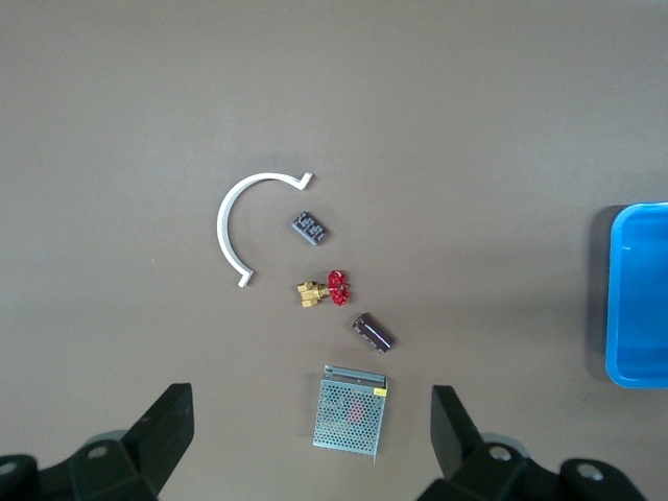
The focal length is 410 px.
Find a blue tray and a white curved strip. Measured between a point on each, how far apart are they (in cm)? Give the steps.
Blue tray: pixel (637, 350), depth ≈ 59.5 cm
White curved strip: pixel (300, 183), depth ≈ 58.5 cm
Gap in the image plane ≈ 55.5 cm
Depth gap = 59.5 − 58.5 = 1.0 cm
Distance = √(gap in the image plane² + depth gap²) = √(55.5² + 1.0²) = 55.5 cm
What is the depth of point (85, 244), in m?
0.650
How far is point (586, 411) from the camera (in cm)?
61.5
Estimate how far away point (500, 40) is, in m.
0.561
